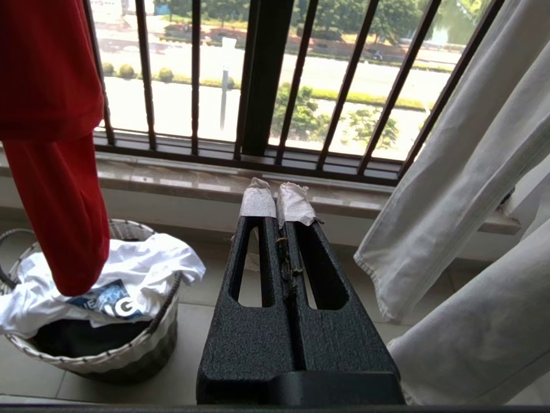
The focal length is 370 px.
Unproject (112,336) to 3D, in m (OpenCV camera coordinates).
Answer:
(-0.326, 0.260, 0.715)

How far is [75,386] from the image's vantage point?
911 millimetres

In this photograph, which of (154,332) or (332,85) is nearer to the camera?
(154,332)

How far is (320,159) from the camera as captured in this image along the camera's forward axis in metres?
1.109

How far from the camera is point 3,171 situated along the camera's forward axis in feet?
3.506

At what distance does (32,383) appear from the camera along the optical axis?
0.909m

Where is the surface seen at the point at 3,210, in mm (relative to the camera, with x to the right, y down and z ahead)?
(-944, 13, 1209)

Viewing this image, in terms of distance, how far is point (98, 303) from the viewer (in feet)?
2.323

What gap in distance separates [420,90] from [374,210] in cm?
34.3

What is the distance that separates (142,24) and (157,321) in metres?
0.698

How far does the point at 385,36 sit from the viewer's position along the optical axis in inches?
35.51

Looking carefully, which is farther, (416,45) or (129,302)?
(416,45)

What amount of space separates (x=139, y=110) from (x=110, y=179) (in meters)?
0.224

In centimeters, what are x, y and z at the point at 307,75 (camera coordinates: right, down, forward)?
(8.4, -33.8, 96.9)

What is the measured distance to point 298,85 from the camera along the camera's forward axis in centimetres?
97.7

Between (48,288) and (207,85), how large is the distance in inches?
24.80

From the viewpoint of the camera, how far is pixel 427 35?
915 millimetres

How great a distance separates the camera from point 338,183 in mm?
1138

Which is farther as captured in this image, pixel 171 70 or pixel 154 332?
pixel 171 70

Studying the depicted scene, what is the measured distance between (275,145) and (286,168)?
7.9 centimetres

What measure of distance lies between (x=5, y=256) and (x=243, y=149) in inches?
33.44
